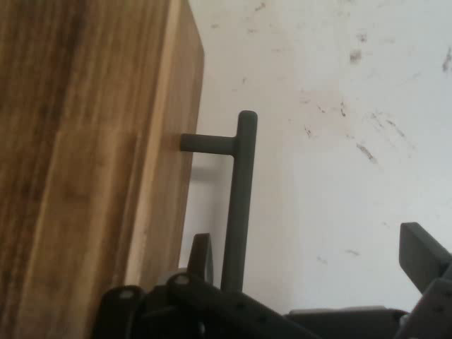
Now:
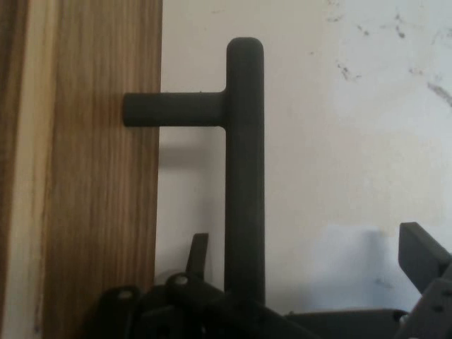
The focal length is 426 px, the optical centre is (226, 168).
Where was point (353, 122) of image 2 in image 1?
[310, 163]
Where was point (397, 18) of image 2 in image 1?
[341, 104]
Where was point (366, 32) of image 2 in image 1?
[323, 111]
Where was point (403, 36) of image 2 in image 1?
[344, 115]
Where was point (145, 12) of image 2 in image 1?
[194, 89]
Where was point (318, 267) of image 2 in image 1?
[281, 247]
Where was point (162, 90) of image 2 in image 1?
[197, 132]
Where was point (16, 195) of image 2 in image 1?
[146, 172]
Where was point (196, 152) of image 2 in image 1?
[214, 173]
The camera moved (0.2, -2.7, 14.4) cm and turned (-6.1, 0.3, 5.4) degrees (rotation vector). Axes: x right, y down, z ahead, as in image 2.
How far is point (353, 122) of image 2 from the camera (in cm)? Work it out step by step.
In image 1: (310, 163)
Lens distortion: small
Without the rotation = (310, 163) rotated by (6.1, -0.3, -5.4) degrees = (305, 110)
Parallax in x = 305 - 353 = -48 px
Pixels from centre = 305 - 226 = 79 px
Depth = (focal length * move right - pixels from centre * move ahead) / parallax = (426 * 0.2 - 79 * 14.4) / (-48) = (85.2 - 1137.6) / (-48) = -1052.4 / (-48) = 21.9 cm
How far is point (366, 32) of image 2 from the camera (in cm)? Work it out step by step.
In image 1: (323, 111)
Lens distortion: small
Without the rotation = (323, 111) rotated by (6.1, -0.3, -5.4) degrees = (315, 55)
Parallax in x = 315 - 366 = -51 px
Pixels from centre = 315 - 226 = 89 px
Depth = (focal length * move right - pixels from centre * move ahead) / parallax = (426 * 0.2 - 89 * 14.4) / (-51) = (85.2 - 1281.6) / (-51) = -1196.4 / (-51) = 23.5 cm
